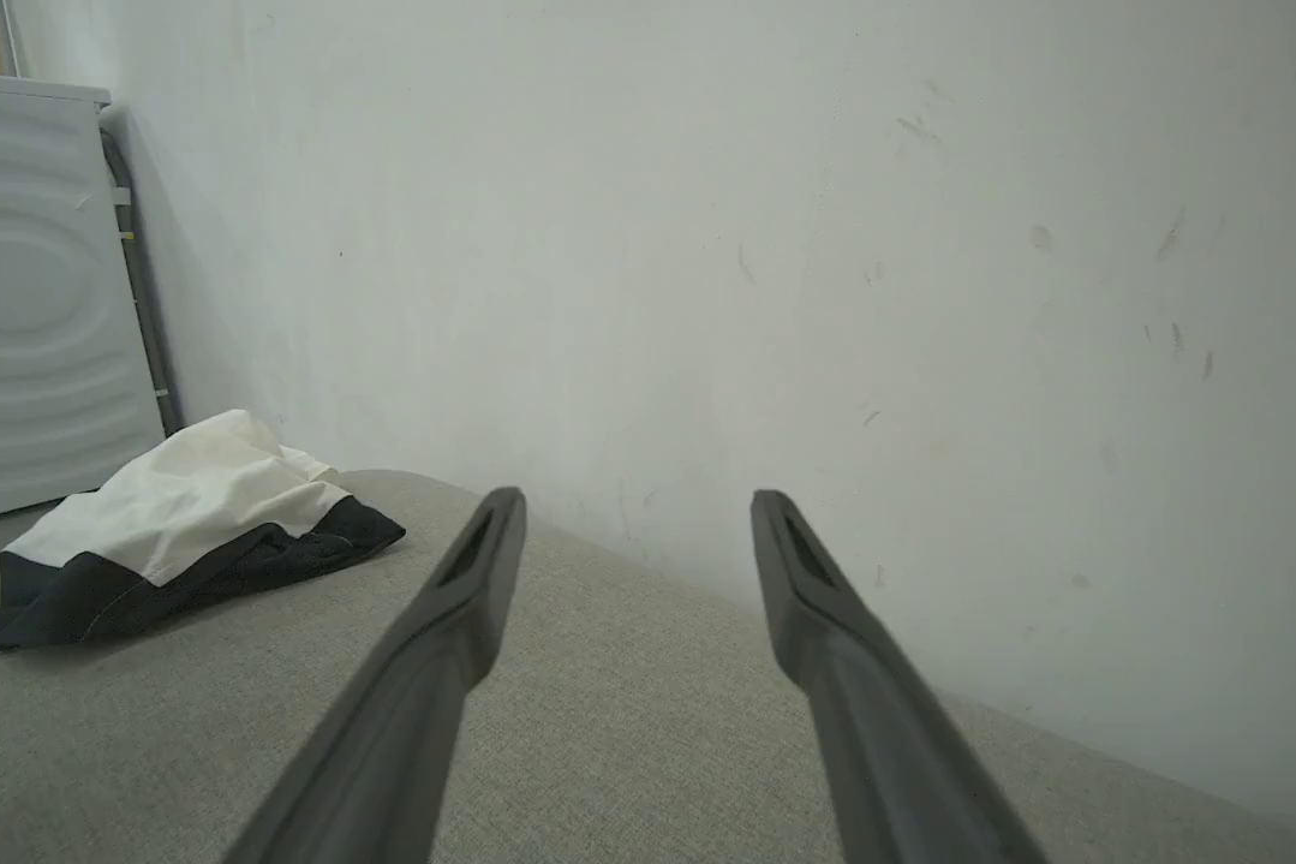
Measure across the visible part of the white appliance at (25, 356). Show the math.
Physical size ≈ 88.6 cm
Endpoints: (25, 79), (25, 507)
Size in the image = 507 - 79 = 428 px
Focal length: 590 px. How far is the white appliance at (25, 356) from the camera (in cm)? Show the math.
Distance from the camera = focal length × physical size / size in the image = 590 × 88.6 / 428 = 122.1 cm
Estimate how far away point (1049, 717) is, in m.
0.40
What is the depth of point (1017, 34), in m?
0.33
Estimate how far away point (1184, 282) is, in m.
0.31
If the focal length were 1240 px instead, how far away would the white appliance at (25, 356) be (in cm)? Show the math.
Distance from the camera = focal length × physical size / size in the image = 1240 × 88.6 / 428 = 256.7 cm
